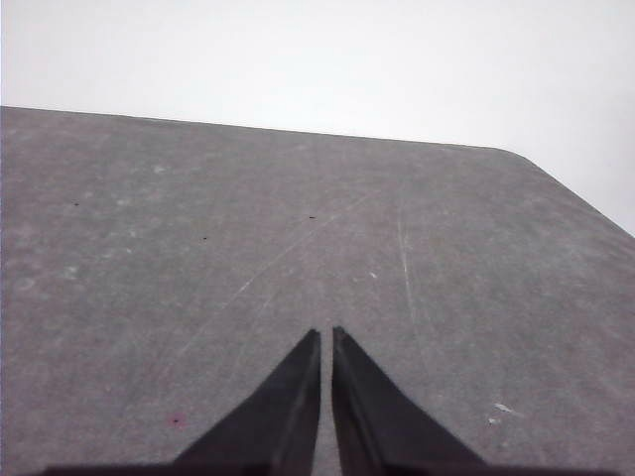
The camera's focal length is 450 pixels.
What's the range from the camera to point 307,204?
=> ~48.7 centimetres.
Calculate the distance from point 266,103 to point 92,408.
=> ~52.5 centimetres.
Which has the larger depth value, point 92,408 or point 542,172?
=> Point 542,172.
